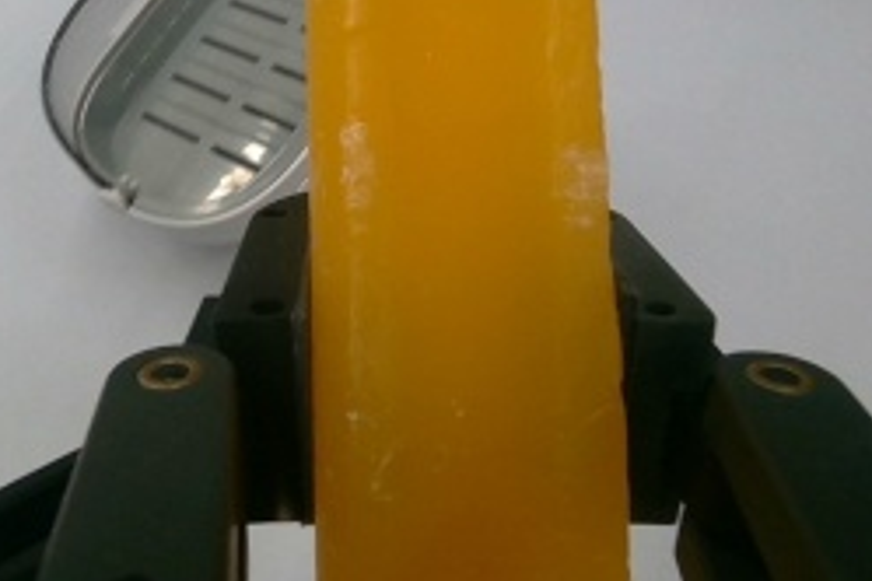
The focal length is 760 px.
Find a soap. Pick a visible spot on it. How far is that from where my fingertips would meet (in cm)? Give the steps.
Where the fingertips would meet: pixel (415, 244), depth ≈ 10.8 cm
Soap: pixel (464, 292), depth ≈ 8.0 cm
Ahead = object depth - fingertip depth = 8.0 - 10.8 = -2.8 cm
Right of the fingertips ≈ 0.4 cm
Down from the fingertips ≈ 0.6 cm
Straight-line distance = √(ahead² + right² + down²) = √((-2.8)² + 0.4² + 0.6²) = 2.9 cm
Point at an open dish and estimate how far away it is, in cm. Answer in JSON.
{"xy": [190, 75], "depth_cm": 24.4}
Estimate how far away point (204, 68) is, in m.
0.245
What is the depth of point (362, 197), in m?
0.082
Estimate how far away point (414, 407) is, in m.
0.078
